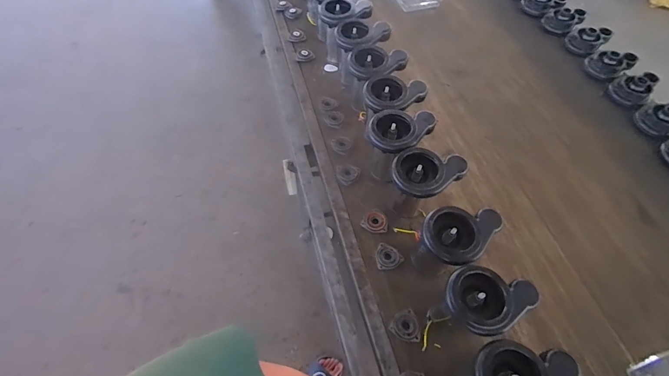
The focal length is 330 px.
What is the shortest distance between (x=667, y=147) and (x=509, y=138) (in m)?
0.475

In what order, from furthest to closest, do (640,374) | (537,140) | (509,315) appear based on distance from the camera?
(537,140) > (640,374) > (509,315)

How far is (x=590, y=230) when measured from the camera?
0.882m

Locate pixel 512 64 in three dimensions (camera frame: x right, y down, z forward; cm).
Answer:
(62.7, -43.3, 116.7)

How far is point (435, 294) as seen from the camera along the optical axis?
78.3cm

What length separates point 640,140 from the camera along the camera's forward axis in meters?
1.049

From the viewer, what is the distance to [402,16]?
4.399ft

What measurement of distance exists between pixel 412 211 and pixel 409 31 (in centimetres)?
78.9

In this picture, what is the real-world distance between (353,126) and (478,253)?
53.5 cm

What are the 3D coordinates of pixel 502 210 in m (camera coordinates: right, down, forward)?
(0.459, 0.061, 0.905)

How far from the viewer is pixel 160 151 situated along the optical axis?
80.59 inches

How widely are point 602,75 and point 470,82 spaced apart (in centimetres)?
47.0

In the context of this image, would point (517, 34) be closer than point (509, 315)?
No

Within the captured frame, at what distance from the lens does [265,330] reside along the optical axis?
1545 mm

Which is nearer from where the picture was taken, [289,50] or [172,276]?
[289,50]

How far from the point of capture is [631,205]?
0.934m

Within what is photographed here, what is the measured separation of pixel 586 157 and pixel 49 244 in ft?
7.921

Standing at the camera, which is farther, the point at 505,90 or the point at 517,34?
the point at 517,34

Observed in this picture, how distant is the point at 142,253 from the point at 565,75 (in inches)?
79.58

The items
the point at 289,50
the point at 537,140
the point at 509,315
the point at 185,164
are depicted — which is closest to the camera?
the point at 509,315

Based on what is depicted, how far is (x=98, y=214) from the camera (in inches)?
72.40

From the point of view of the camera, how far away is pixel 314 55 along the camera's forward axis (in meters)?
1.227

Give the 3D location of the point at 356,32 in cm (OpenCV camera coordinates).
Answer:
(6.7, -46.8, 100.0)
